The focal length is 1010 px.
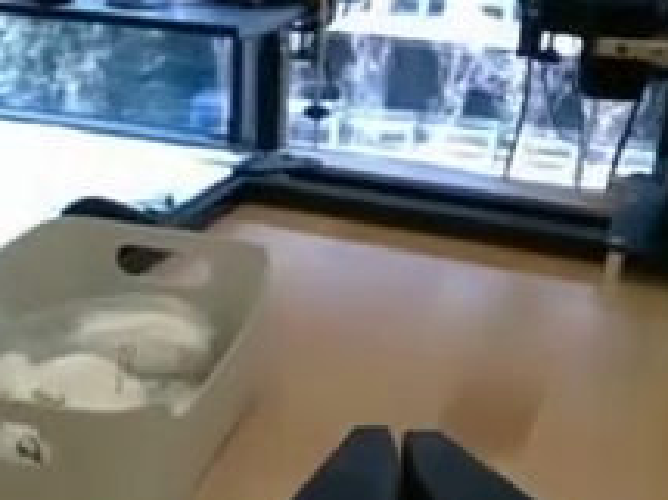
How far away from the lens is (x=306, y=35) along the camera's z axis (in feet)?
7.903

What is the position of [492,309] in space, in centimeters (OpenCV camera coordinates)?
(10.7, 4.1, 68.6)

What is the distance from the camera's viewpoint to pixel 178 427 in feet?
1.374

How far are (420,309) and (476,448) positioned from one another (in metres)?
0.172

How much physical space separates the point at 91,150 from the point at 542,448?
3536 mm

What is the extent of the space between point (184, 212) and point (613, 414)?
373 millimetres

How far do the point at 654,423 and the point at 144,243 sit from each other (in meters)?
0.299

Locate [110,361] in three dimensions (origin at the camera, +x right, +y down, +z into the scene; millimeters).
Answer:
(-101, 50, 446)

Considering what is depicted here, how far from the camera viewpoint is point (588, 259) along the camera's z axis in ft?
2.555

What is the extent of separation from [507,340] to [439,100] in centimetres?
283.0

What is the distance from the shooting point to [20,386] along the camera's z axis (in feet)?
1.448

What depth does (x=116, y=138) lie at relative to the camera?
3980mm

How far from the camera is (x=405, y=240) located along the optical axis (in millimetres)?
801

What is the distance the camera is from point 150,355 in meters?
0.496

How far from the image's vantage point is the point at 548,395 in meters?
0.578

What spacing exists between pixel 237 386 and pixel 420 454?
41.7cm

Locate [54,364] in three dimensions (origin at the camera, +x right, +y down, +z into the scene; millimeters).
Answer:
(-127, 52, 448)

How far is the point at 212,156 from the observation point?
376.3 cm
